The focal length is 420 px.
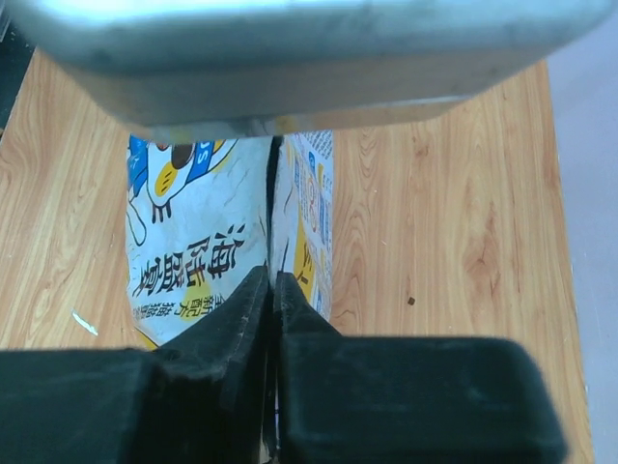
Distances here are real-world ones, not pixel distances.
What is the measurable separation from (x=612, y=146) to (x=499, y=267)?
0.230 metres

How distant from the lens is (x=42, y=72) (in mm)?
405

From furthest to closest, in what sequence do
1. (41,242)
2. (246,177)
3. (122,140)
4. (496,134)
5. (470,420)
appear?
1. (496,134)
2. (122,140)
3. (41,242)
4. (246,177)
5. (470,420)

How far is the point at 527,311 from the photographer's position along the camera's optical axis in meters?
0.542

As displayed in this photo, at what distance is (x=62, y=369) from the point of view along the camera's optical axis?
0.033 m

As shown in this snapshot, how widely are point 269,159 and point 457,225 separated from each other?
0.407 m

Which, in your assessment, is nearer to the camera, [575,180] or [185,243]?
[185,243]

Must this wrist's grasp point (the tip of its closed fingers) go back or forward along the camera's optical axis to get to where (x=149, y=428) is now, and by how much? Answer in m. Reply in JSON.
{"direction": "back", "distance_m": 0.104}

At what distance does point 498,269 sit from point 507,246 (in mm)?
38

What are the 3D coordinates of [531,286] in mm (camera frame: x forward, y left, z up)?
(556, -292, -71)

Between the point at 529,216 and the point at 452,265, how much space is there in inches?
6.37

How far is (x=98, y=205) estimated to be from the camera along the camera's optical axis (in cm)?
38.9

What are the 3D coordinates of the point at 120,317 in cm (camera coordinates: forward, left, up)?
(37.0, 17.3, -7.8)

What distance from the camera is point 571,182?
2.036 ft

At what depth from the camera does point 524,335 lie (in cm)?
53.0

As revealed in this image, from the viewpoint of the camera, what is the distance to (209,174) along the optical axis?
0.688 ft

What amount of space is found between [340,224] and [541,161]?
357 millimetres

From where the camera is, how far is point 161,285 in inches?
8.63

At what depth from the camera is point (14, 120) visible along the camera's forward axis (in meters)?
0.383

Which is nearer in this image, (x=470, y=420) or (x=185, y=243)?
(x=470, y=420)

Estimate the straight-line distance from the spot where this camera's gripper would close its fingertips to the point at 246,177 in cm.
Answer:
6.3

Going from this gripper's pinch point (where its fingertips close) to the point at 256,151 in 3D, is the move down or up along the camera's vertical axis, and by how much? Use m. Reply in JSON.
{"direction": "up", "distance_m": 0.055}

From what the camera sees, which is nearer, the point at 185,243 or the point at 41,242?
the point at 185,243

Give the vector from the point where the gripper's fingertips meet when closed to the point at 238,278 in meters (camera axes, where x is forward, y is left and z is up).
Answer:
(0.030, 0.017, -0.003)

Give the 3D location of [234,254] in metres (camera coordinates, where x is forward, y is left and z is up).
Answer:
(0.184, 0.034, -0.010)

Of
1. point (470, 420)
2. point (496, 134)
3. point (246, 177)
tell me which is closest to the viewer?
point (470, 420)

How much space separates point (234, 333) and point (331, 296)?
1.199ft
